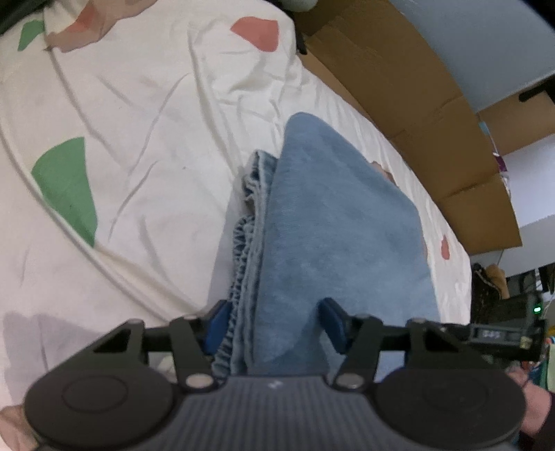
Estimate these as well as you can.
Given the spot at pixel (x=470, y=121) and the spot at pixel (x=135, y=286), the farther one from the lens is the spot at pixel (x=470, y=121).
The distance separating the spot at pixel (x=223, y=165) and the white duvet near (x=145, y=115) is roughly 0.084 m.
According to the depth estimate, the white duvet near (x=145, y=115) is 0.170 m from the camera.
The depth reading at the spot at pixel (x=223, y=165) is 0.217 m.
